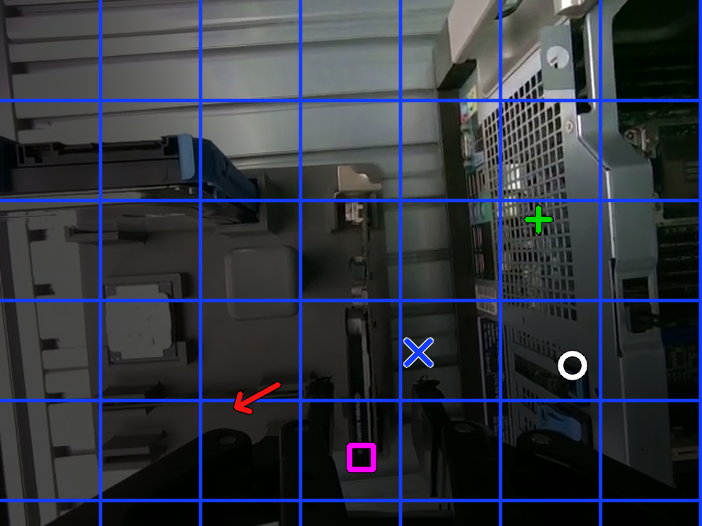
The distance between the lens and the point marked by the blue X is 12.5 inches.
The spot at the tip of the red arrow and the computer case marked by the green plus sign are 9.2 inches apart.
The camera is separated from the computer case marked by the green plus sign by 8.1 inches.
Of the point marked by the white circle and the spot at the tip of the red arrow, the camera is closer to the point marked by the white circle.
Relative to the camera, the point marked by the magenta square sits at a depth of 9.5 inches.
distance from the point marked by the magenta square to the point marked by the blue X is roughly 3.9 inches
